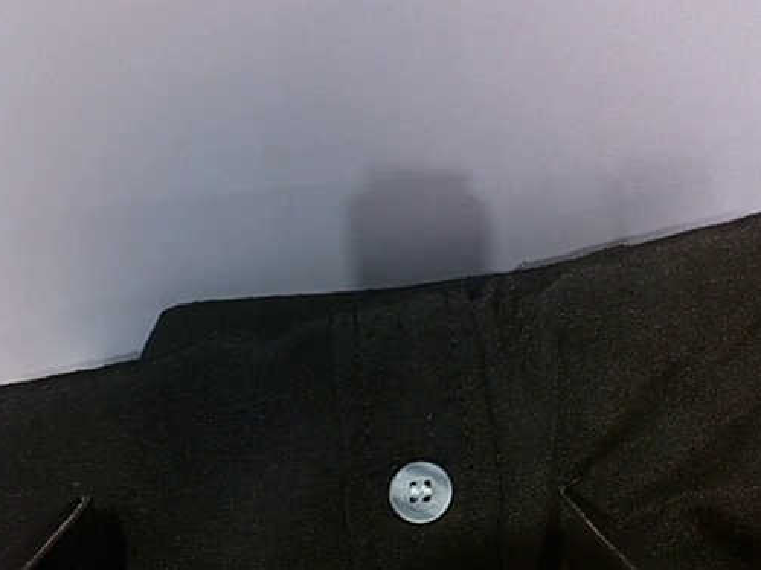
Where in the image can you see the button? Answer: <420, 493>
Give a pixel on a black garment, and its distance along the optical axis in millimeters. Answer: <208, 435>, 104 millimetres
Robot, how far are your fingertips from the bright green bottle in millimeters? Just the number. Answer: Can't see any bright green bottle.
